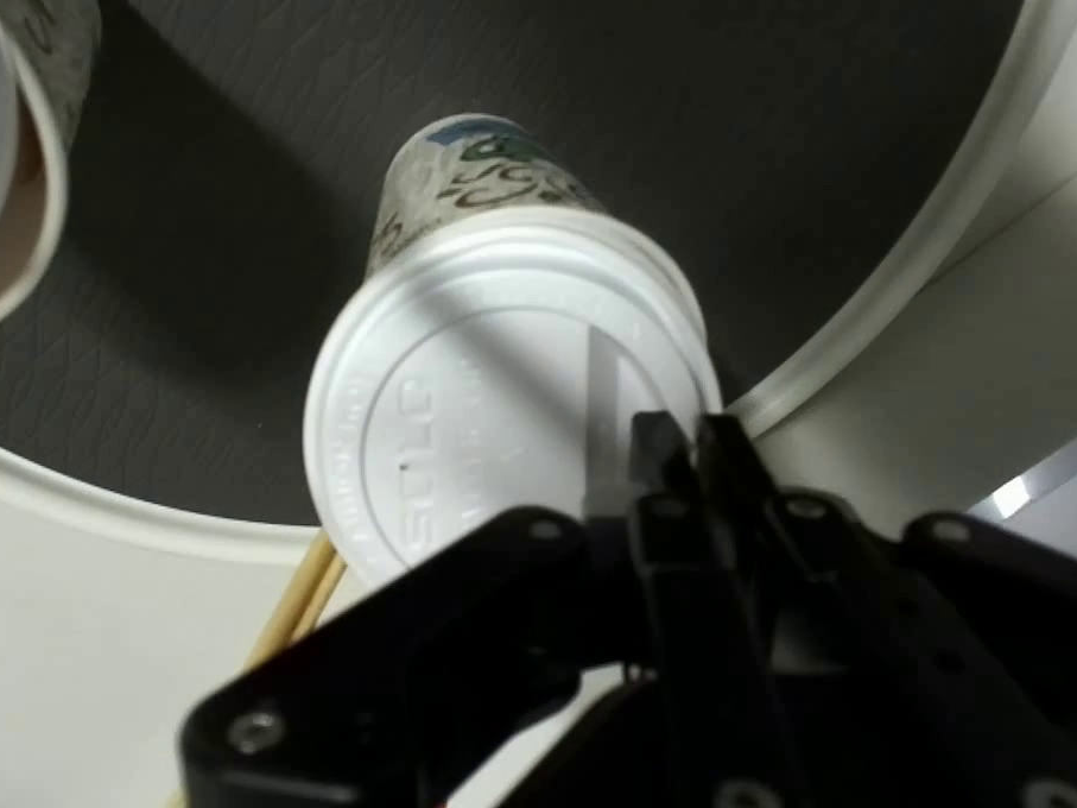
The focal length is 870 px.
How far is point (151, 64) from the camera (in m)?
0.254
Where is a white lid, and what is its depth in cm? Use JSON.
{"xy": [515, 336], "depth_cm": 16.9}
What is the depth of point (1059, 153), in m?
0.347
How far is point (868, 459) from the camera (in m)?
0.344
